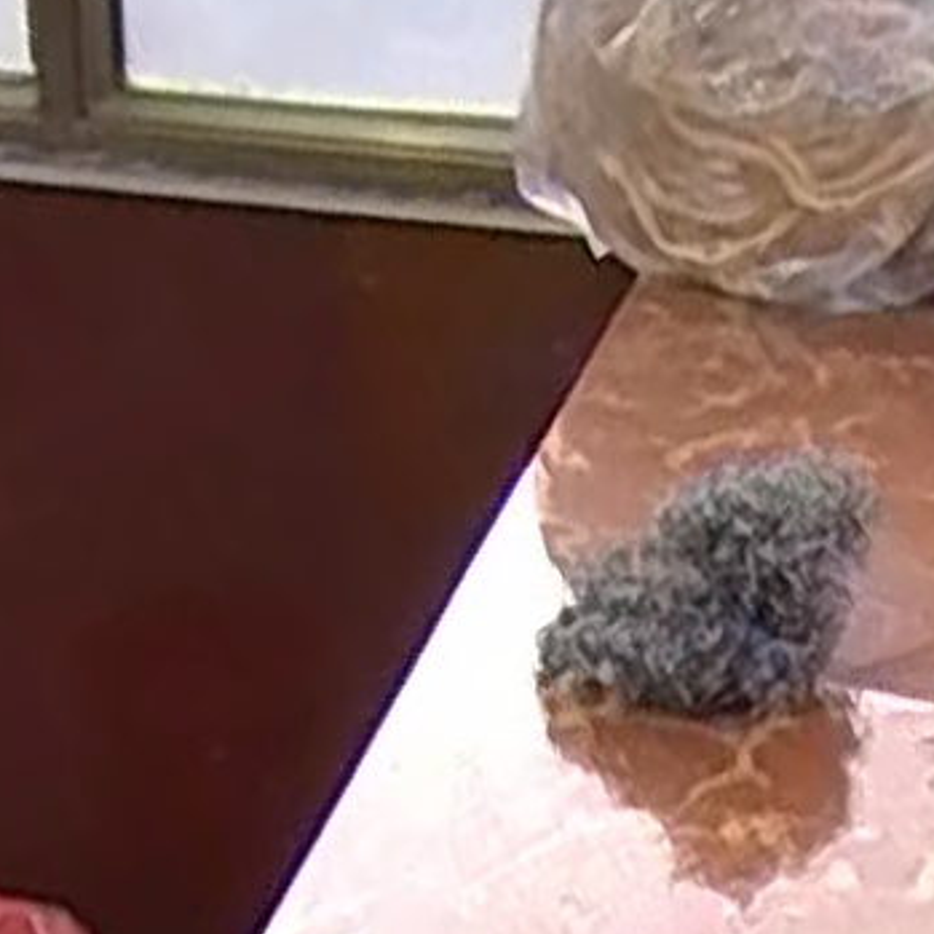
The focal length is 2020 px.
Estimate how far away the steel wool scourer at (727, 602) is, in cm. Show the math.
Edges: (538, 631), (844, 631)
Real span ≈ 7.7 cm
Span in pixels = 844 - 538 = 306 px
Depth = focal length × real span / span in pixels = 2020 × 7.7 / 306 = 50.8 cm
